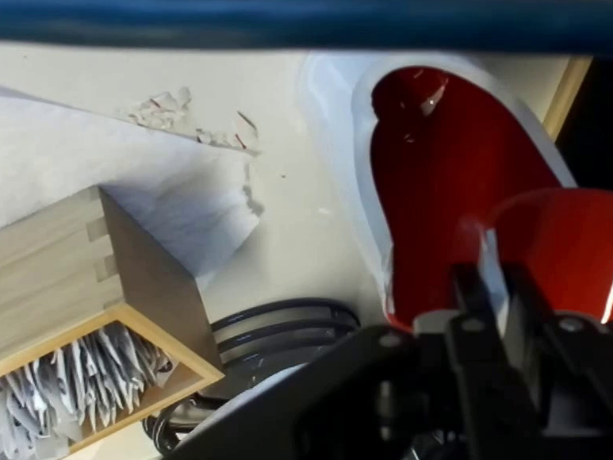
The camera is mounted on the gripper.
Give an estimate of the distance between the point at (60, 164) and the counter at (281, 228). (Unit: inches) -> around 4.6 inches
Give an estimate of the distance between the point at (362, 7) and the point at (6, 401). (Unit: inches) -> around 8.8 inches
Give an estimate of the distance between the point at (286, 264) and the point at (164, 15). (Unit: inches) -> around 10.7 inches
Give an estimate of the distance between the point at (185, 261) and the point at (492, 262). (Unit: inches) -> around 7.4 inches
How far is the counter at (281, 228) from me, looking through this camera, in inches? -> around 12.6 inches
camera to the point at (164, 15) distance pls
(Unit: inches) -> around 3.1 inches
From where this photo was taken, how far away is the point at (286, 264), in inches? -> around 13.6 inches
How far back from the lens is the point at (185, 261), in inches? -> around 12.2 inches
